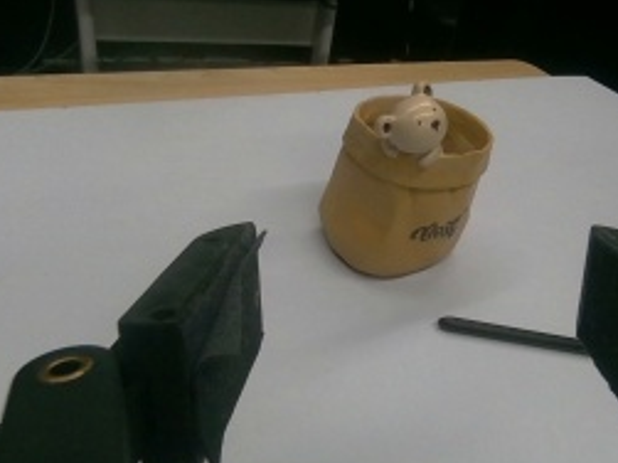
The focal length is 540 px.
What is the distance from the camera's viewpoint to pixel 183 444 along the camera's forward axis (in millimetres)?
74

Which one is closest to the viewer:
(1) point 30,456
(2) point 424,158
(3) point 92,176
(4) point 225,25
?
(1) point 30,456

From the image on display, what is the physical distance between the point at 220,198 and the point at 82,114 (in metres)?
0.130

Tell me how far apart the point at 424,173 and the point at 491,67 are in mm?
494

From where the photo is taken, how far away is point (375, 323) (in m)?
0.264

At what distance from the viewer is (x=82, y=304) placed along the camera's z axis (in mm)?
247

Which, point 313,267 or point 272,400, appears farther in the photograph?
point 313,267

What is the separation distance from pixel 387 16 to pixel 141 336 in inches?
88.67

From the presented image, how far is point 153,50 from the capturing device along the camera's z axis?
1.859 metres

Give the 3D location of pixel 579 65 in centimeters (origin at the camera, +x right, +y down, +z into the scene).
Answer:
(53.0, -32.6, 99.3)

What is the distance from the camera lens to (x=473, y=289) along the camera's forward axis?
29.6cm

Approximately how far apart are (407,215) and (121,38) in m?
1.590

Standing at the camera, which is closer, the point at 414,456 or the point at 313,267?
the point at 414,456

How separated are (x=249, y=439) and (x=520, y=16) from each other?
4.036 feet

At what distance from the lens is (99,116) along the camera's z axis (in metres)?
0.385

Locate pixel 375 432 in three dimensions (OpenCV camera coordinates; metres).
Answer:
(0.027, 0.082, 0.215)

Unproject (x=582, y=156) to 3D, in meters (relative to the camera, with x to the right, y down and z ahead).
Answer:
(0.248, -0.068, 0.461)

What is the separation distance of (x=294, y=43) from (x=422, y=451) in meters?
1.784

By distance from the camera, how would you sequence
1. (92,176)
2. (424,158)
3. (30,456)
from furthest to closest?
(92,176), (424,158), (30,456)

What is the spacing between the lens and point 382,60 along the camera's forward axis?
2249mm

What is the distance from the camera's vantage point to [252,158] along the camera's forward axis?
0.370 meters

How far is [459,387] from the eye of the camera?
239 mm

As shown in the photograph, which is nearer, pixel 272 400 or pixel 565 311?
pixel 272 400
